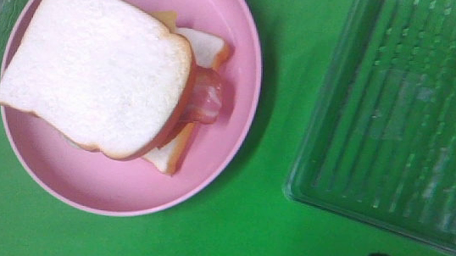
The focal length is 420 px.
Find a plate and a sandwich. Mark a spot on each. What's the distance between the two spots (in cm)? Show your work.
Plate: at (95, 183), depth ≈ 34.1 cm
Sandwich: at (125, 81), depth ≈ 29.5 cm
Offset across the image ≈ 7.8 cm
Depth offset = 34.1 - 29.5 = 4.6 cm
Straight-line distance = sqrt(offset across the image^2 + depth offset^2) = sqrt(7.8^2 + 4.6^2) = 9.1 cm
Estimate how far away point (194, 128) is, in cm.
32.5
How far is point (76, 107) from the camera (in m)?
0.301
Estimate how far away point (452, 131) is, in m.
0.294
